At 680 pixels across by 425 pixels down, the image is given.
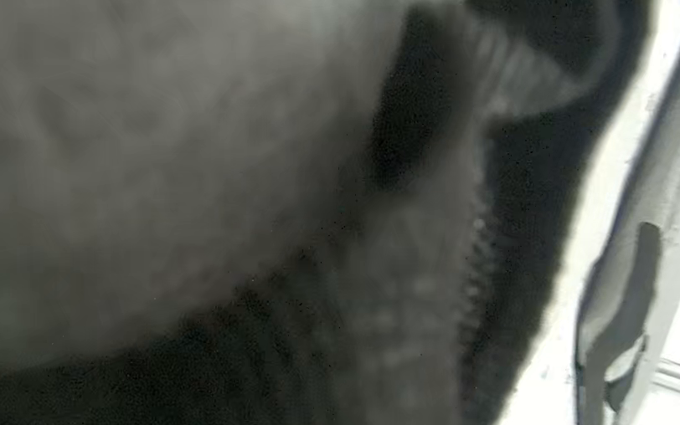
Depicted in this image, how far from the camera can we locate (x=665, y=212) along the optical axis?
0.474 m

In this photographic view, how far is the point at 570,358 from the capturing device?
451mm

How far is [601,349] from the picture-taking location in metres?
0.468

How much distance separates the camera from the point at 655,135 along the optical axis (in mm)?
495
